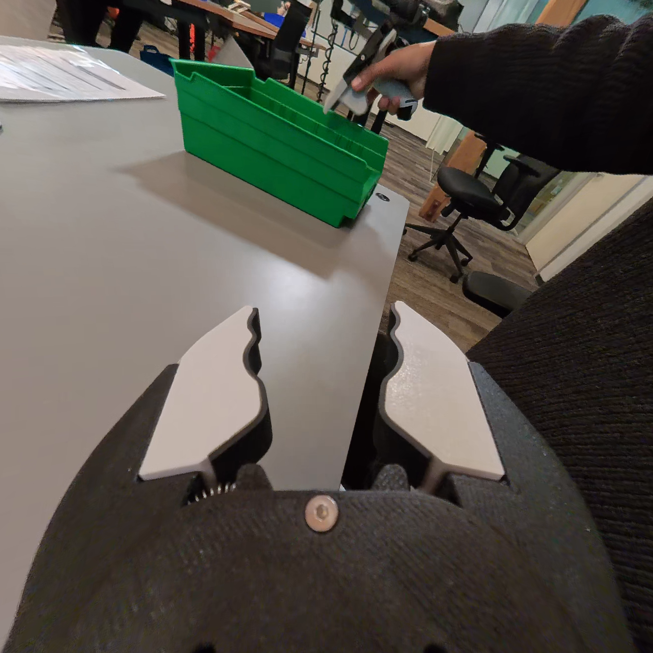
how far away is the spot at pixel (1, 5) from the camera in this shot
(Unit: inches) Use a full sentence. The spot at pixel (1, 5) has a depth from the camera of 60.3 inches.
Can you tell how far the spot at pixel (288, 156) is from the camera? (Unit: inches) Use a full sentence. The estimated depth of the spot at pixel (288, 156) from the camera is 14.7 inches.
closer one? the spot at pixel (437, 206) / the spot at pixel (355, 337)
Use a full sentence. Out of the spot at pixel (437, 206) and the spot at pixel (355, 337), closest to the camera is the spot at pixel (355, 337).
More than 10 inches between the camera and the spot at pixel (265, 85)? yep
